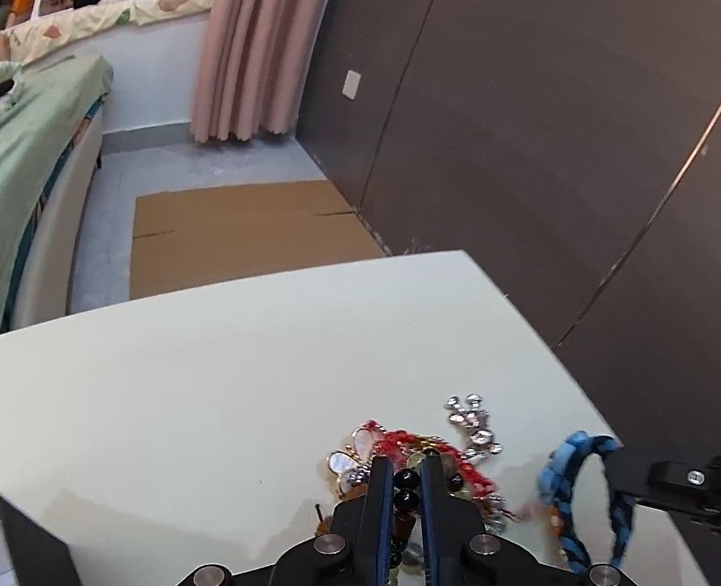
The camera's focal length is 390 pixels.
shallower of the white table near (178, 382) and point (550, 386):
the white table near (178, 382)
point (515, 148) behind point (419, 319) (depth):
16 in
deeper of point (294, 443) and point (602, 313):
point (602, 313)
